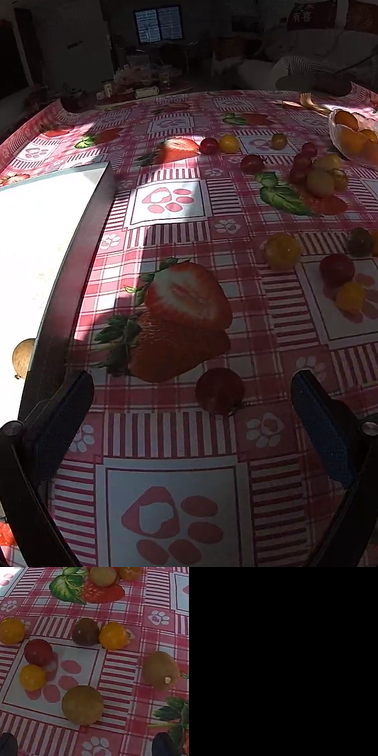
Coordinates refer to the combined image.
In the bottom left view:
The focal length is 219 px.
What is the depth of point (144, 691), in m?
0.150
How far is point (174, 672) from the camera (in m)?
0.134
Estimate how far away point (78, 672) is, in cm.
16.5
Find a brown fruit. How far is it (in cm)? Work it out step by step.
Pixel: (82, 705)
Opposite edges: (61, 705), (103, 705)
Span in pixels = 103 - 61 = 42 px
True span ≈ 2.6 cm
Depth = focal length · true span / span in pixels = 219 · 2.6 / 42 = 13.6 cm
